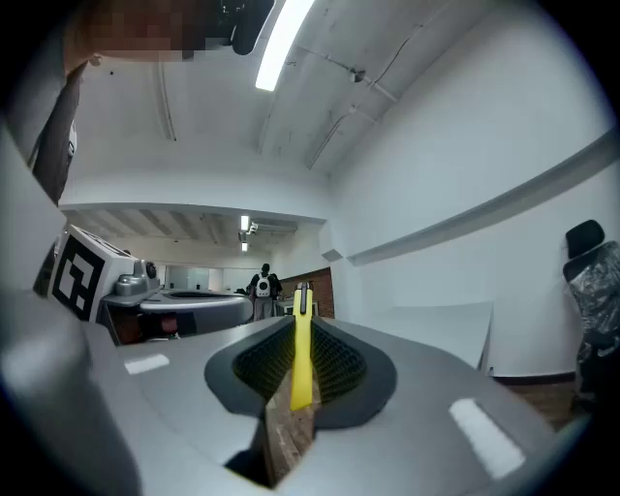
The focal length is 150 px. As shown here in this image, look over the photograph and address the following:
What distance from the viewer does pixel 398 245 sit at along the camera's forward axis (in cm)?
144.5

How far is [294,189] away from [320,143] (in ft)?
2.762

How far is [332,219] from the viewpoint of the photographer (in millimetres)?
2194

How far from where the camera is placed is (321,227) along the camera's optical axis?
2391 mm

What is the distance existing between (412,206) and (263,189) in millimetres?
1798

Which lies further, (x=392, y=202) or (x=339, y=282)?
(x=339, y=282)

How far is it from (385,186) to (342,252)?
103.2cm

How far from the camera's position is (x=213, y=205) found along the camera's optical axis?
158.0 cm

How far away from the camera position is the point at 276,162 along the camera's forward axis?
210.0 cm

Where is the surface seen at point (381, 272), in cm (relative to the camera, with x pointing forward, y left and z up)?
(165.1, -86.7, -31.0)

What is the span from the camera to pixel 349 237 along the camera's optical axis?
78.93 inches

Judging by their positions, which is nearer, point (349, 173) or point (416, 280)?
point (416, 280)

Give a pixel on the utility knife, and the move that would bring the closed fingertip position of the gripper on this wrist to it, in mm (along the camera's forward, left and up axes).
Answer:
(301, 356), offset (-12, -1, -28)

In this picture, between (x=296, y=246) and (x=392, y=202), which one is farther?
(x=296, y=246)

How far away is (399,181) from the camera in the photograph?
1273mm

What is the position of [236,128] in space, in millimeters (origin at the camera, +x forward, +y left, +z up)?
(1634, 1039, 1705)

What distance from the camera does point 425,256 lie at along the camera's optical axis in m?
1.169

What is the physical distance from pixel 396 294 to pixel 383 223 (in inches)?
31.40
